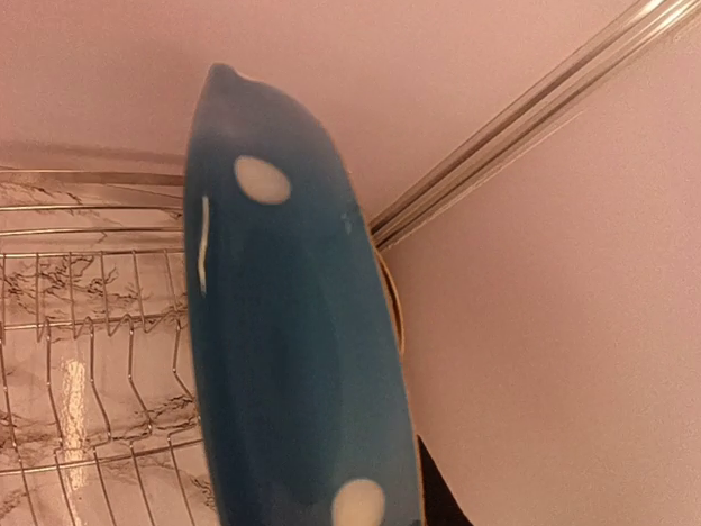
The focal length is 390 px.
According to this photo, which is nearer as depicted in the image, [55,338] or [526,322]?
[55,338]

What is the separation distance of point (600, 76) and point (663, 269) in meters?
0.189

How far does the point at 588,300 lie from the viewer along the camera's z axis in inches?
11.74

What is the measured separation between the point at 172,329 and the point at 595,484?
402 mm

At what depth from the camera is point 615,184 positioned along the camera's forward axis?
0.286m

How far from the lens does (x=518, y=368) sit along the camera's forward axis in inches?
13.57

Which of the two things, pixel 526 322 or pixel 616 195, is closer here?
pixel 616 195

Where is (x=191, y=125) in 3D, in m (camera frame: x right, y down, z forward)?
(-0.142, -0.123, 0.313)

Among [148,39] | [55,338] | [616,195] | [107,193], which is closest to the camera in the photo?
[148,39]

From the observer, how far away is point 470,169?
0.405 meters

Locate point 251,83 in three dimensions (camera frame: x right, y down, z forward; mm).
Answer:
(-81, -146, 286)

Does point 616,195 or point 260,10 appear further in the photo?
point 616,195

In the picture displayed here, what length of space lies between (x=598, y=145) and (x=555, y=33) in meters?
0.111

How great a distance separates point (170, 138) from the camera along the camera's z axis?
0.321 m

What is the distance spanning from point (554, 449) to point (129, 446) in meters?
0.367

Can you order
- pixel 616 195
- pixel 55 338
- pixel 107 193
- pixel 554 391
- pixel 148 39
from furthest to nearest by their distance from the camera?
pixel 107 193, pixel 554 391, pixel 616 195, pixel 55 338, pixel 148 39

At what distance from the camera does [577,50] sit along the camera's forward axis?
11.39 inches

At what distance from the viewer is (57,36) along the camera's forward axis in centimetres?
19.5

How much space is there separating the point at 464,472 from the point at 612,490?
0.539 ft

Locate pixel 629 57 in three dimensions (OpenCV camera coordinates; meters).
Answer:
(0.263, -0.192, 0.263)

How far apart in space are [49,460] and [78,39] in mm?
320

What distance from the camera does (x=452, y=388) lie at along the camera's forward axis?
404 mm

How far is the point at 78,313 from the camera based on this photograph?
10.78 inches
